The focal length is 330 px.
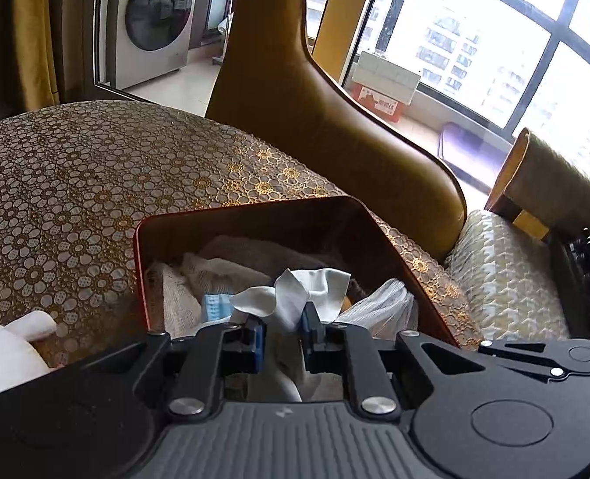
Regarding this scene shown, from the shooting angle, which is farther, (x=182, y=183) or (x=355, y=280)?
(x=182, y=183)

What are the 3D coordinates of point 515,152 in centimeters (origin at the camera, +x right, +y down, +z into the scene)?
(50.0, -19.2, 60.0)

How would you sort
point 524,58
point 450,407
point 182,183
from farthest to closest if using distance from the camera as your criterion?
point 524,58
point 182,183
point 450,407

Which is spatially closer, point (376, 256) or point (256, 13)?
point (376, 256)

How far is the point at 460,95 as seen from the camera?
205.0 centimetres

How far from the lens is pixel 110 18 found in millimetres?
1121

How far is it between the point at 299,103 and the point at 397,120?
1.673 meters

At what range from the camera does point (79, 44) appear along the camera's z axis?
1055 mm

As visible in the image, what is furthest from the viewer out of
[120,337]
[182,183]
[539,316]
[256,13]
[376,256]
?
[256,13]

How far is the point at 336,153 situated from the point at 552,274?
0.509 metres

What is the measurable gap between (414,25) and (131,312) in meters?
2.470

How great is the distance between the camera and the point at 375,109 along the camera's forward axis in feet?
6.820

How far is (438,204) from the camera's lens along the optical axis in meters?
0.620

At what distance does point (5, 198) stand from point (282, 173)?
1.101ft

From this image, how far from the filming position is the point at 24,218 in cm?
24.9

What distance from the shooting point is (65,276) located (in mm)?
227

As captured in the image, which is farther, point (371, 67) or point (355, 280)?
point (371, 67)

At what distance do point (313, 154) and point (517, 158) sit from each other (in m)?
0.444

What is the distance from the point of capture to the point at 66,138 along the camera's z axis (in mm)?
344

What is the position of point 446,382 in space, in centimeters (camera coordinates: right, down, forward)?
(3.6, 3.4, 6.7)

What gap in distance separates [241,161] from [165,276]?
0.216 meters

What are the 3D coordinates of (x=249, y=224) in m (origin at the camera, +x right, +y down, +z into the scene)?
(-0.035, -0.012, 0.256)

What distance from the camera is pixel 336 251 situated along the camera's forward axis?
11.96 inches
